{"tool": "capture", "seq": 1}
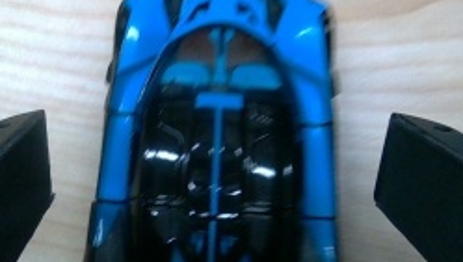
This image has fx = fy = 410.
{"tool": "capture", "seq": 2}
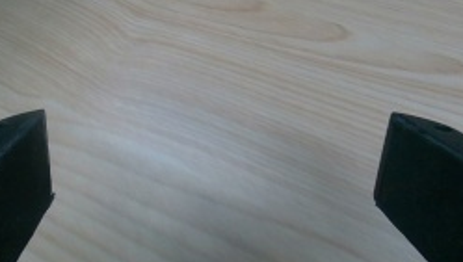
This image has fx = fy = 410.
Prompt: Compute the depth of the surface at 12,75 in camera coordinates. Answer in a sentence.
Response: The distance between the lens and the surface at 12,75 is 17.8cm.

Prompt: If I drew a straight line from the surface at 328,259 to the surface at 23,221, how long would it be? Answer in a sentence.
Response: A string stretched from the surface at 328,259 to the surface at 23,221 would measure 10.0cm.

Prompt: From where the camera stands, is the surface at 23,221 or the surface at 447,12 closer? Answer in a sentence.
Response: Depth-wise, of the surface at 23,221 and the surface at 447,12, the nearer is the surface at 23,221.

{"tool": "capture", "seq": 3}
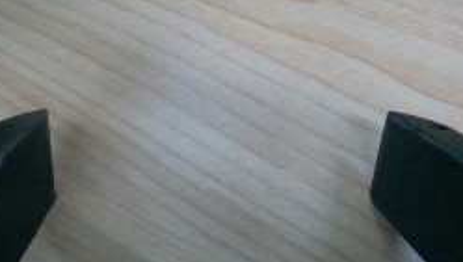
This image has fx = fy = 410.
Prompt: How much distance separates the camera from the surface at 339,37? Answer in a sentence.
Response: The distance from the camera to the surface at 339,37 comes out to 12.9cm.

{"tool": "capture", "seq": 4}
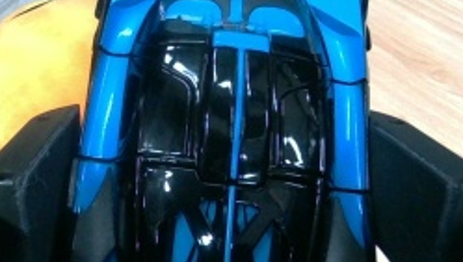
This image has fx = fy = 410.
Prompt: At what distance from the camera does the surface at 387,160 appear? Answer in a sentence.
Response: From the viewpoint of this photo, the surface at 387,160 is 8.6cm away.

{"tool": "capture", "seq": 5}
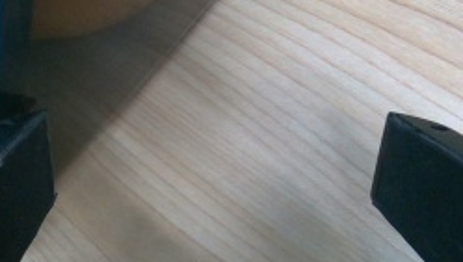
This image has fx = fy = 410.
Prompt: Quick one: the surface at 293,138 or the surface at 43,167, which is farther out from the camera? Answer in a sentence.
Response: Between the surface at 43,167 and the surface at 293,138, the more distant from the lens is the surface at 293,138.

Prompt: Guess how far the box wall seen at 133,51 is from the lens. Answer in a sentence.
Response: From the lens, the box wall seen at 133,51 is about 14.5cm away.

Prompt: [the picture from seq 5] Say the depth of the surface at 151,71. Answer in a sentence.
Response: The camera depth at the surface at 151,71 is 14.7cm.

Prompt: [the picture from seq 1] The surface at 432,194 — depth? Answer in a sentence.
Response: The surface at 432,194 appears at a camera distance of 8.5cm.

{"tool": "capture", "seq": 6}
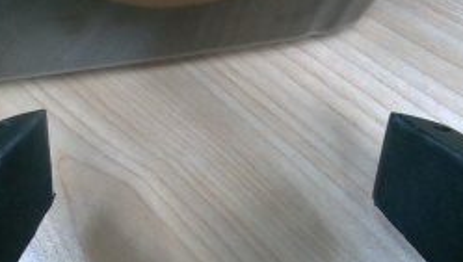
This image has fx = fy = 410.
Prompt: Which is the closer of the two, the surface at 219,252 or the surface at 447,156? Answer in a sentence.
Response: In this photo, of the surface at 219,252 and the surface at 447,156, the one closer to the camera is the surface at 447,156.

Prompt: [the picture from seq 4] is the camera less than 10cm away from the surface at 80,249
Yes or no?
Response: Yes.

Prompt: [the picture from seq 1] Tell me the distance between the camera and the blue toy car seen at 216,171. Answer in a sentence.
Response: In camera coordinates, the blue toy car seen at 216,171 has a depth of 9.0cm.

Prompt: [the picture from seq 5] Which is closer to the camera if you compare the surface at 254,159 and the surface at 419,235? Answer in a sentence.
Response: Looking at the surface at 254,159 and the surface at 419,235, the camera sits closer to the surface at 419,235.

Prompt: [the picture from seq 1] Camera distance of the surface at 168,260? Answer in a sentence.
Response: The z-distance from the camera to the surface at 168,260 is 8.5cm.

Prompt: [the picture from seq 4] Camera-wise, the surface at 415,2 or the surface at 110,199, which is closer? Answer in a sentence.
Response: Between the surface at 415,2 and the surface at 110,199, the one more in the foreground is the surface at 110,199.

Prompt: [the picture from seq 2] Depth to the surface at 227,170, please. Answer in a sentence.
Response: Seen from the camera, the surface at 227,170 lies at a depth of 15.6cm.

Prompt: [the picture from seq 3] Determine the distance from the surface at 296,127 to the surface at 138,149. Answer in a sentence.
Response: Going straight from the surface at 296,127 to the surface at 138,149 covers 4.4cm.

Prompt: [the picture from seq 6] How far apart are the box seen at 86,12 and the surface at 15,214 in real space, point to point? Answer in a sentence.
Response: The 3D distance between the box seen at 86,12 and the surface at 15,214 comes to 6.0cm.

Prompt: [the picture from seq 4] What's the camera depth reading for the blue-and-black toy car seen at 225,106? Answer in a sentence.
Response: The blue-and-black toy car seen at 225,106 sits 8.2cm from the camera.

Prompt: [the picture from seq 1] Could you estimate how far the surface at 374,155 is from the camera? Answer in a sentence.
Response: Measured from the camera, the surface at 374,155 is 13.7cm away.

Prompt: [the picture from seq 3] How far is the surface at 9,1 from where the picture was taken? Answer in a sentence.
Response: From where the picture was taken, the surface at 9,1 is about 12.9cm away.

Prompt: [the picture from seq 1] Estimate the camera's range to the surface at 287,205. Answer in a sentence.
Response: From where the picture was taken, the surface at 287,205 is about 9.0cm away.

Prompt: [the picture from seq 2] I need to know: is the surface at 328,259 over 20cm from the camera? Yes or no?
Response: No.

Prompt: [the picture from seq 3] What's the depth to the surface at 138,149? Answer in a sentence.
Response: Measured from the camera, the surface at 138,149 is 10.8cm away.

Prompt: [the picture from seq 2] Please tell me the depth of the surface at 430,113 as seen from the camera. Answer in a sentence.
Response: The camera is separated from the surface at 430,113 by 17.2cm.

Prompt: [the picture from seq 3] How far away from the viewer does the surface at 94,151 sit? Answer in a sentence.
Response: The range from the camera to the surface at 94,151 is 10.6cm.

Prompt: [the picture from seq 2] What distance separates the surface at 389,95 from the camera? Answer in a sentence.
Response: Looking through the camera, the surface at 389,95 is about 17.6cm away.

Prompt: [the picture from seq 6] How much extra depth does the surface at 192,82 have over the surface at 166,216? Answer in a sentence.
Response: Along the depth axis, the surface at 192,82 lies beyond the surface at 166,216 by 2.1cm.

